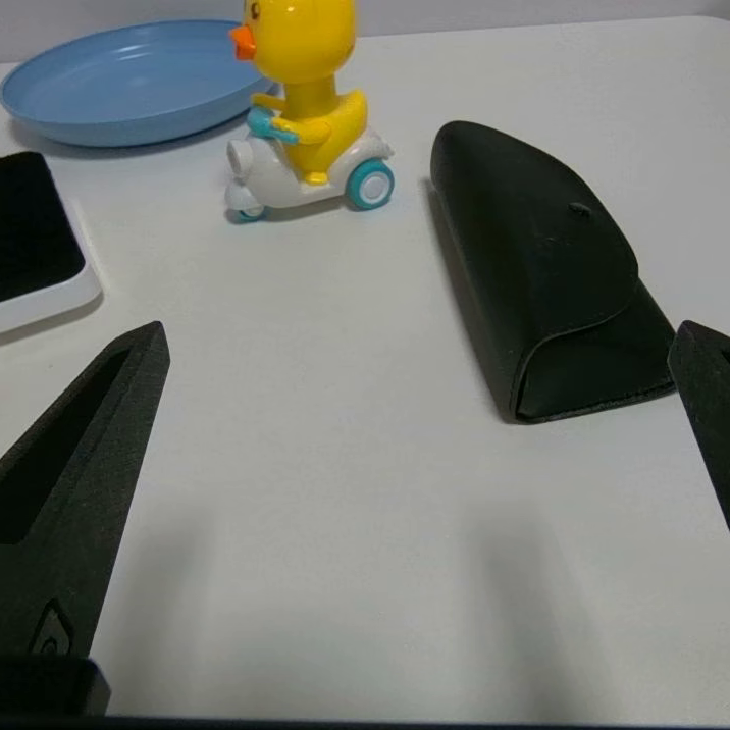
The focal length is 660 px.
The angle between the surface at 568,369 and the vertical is 10°.
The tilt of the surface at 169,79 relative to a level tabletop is 2°.
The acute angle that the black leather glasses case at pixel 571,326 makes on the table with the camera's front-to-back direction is 4°.
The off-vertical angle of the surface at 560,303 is 87°.
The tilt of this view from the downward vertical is 46°.
